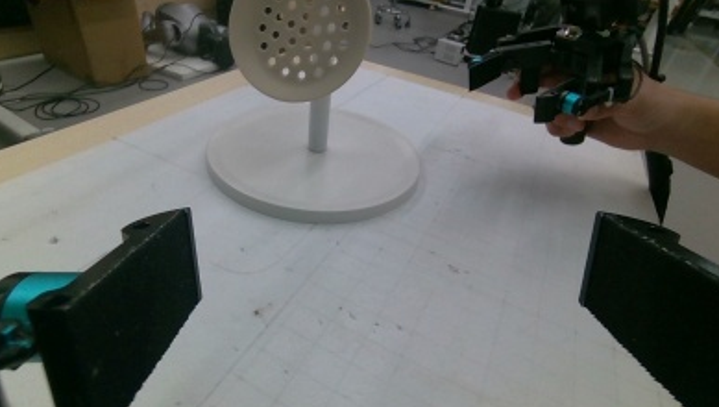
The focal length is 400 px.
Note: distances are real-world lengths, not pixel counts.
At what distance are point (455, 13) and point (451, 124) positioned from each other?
4077 millimetres

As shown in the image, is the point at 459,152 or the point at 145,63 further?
the point at 145,63

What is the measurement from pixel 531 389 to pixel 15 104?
2151 mm

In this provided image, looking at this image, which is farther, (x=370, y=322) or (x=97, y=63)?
(x=97, y=63)

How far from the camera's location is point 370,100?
1.811 ft

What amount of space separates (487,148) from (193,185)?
33.0 cm

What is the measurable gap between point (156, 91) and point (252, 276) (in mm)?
1972

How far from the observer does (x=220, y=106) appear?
1.566ft

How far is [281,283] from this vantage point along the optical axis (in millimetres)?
268

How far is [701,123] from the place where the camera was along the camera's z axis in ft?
1.22

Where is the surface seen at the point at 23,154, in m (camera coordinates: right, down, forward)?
(-0.297, -0.043, 0.343)

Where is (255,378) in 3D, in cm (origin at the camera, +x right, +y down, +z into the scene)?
(-5.6, 9.4, 21.3)

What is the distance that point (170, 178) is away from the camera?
1.132ft

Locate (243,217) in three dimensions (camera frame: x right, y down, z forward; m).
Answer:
(-0.093, 0.011, 0.318)

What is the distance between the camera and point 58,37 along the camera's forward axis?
1847mm

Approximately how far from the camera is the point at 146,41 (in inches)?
86.33

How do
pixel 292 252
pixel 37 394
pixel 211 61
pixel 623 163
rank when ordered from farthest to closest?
pixel 211 61 → pixel 623 163 → pixel 292 252 → pixel 37 394

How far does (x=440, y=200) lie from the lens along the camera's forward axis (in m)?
0.38

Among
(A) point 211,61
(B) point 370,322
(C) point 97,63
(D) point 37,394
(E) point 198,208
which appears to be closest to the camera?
(D) point 37,394

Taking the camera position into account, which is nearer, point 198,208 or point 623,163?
point 198,208

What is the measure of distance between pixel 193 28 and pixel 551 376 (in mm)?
2468

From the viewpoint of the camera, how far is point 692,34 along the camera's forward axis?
3.58 meters

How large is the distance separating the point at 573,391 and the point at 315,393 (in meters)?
0.15
